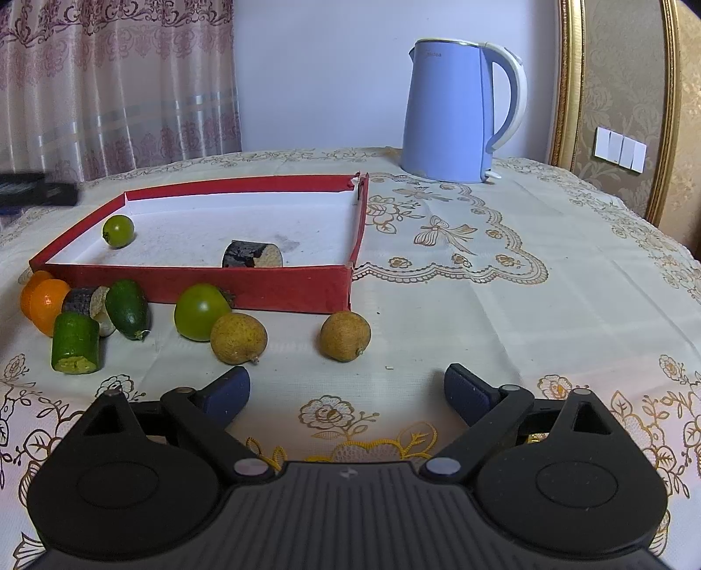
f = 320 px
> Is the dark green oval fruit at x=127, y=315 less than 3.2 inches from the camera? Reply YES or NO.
NO.
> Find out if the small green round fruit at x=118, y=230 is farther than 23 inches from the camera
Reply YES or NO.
NO.
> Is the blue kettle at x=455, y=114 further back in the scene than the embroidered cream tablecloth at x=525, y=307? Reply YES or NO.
YES.
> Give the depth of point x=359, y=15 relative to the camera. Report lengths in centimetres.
82.1 centimetres, roughly.
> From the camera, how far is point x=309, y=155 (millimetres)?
Its depth is about 581 millimetres.
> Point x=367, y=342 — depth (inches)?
About 6.6 inches.
